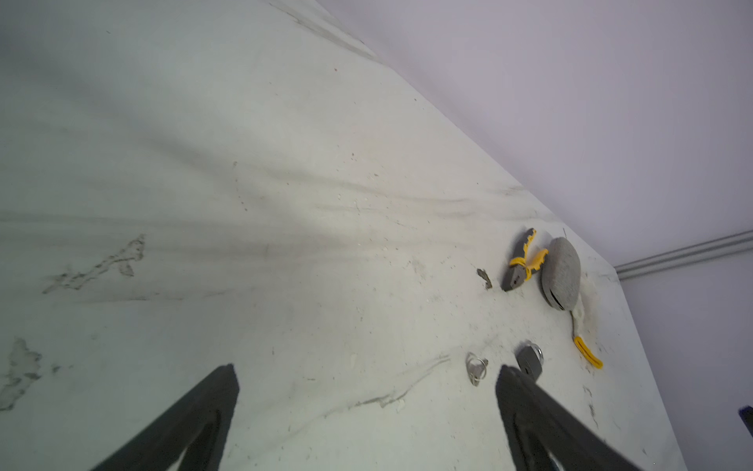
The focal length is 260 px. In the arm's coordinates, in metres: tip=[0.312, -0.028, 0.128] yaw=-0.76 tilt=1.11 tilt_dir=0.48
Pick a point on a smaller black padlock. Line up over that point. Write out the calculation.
Smaller black padlock: at (529, 355)
Where the gripper would land: (273, 394)
Error right in the image ≈ 0.309 m
Error up in the image ≈ 0.040 m
Image right, in the arm's axes = (cos(yaw), sin(yaw)) = (cos(-0.76), sin(-0.76)) = (0.725, -0.689)
Image up, in the arm's axes = (-sin(yaw), cos(yaw)) = (0.689, 0.725)
Move = error right * image right + error up * image up = 0.309 * (0.725, -0.689) + 0.040 * (0.689, 0.725) = (0.252, -0.184) m
New position = tip + move = (0.312, -0.028) + (0.252, -0.184) = (0.564, -0.212) m
Distance to move = sqrt(0.252^2 + (-0.184)^2) = 0.312 m
Lined up already (within 0.02 m)? 0.312 >= 0.02, so no
